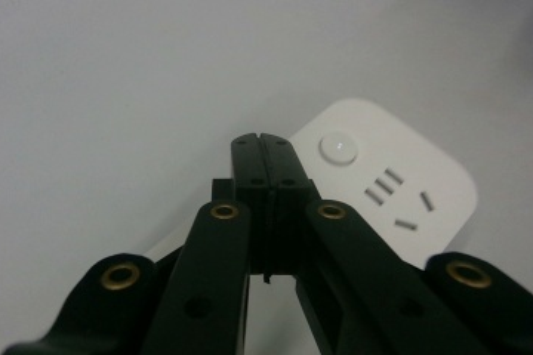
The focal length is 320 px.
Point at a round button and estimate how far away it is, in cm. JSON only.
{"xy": [338, 147], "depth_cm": 12.8}
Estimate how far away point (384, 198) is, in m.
0.120
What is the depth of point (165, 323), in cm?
5.0
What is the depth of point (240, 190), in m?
0.086
